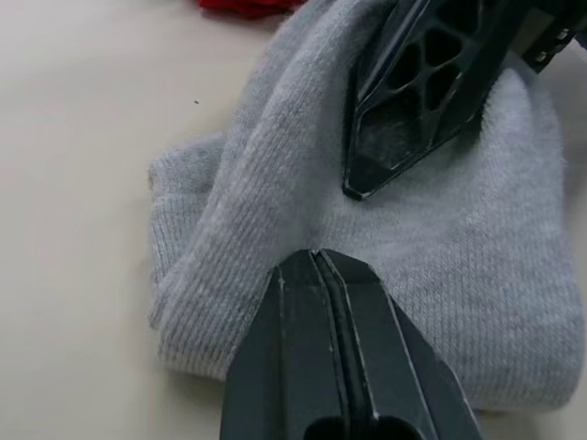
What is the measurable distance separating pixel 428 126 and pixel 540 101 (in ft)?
0.103

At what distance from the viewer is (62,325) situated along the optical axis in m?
0.102

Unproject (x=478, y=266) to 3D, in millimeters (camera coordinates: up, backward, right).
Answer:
(-9, -94, 35)

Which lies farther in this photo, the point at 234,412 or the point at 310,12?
the point at 310,12

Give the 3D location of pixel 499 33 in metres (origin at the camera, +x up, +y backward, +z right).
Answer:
(0.045, -0.121, 0.050)

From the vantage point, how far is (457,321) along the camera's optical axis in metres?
0.089

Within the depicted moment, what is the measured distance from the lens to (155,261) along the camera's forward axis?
0.100 metres

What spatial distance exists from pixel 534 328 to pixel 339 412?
0.046m

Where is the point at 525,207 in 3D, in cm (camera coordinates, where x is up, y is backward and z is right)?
(0.3, -10.1, 4.7)

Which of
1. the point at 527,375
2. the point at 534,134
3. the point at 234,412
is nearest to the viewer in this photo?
the point at 234,412

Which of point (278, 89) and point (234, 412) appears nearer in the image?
point (234, 412)

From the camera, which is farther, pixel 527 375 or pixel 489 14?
pixel 489 14

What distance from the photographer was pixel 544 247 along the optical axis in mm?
95

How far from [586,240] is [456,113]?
1.93 inches

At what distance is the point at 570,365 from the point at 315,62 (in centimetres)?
7.7

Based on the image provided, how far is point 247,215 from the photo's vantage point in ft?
0.310

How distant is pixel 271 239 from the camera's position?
95 mm

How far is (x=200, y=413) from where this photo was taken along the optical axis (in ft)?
0.290

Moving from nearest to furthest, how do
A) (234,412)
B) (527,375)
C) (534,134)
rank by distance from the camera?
(234,412), (527,375), (534,134)

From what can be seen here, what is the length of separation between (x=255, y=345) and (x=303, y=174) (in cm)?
4.6

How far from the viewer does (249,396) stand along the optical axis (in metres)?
0.060

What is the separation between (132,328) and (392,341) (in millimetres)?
58

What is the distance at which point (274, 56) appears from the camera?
4.67 inches
